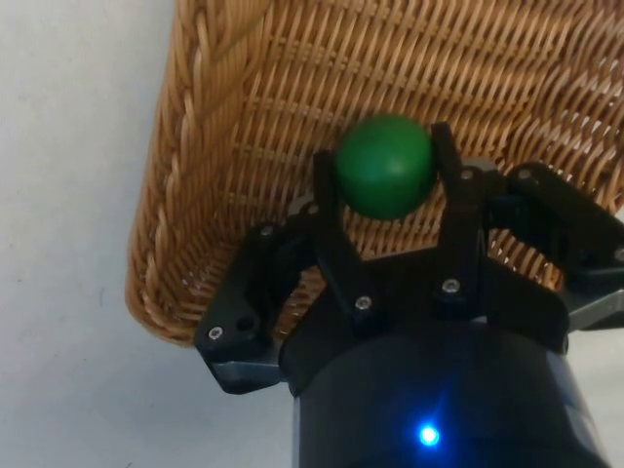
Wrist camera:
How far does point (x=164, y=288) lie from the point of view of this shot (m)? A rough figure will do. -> 0.26
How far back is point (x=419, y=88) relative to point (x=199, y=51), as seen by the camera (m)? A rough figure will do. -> 0.07
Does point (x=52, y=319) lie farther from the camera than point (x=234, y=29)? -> Yes
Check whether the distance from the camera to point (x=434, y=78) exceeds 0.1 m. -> Yes
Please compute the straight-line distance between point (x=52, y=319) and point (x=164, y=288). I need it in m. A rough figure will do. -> 0.12
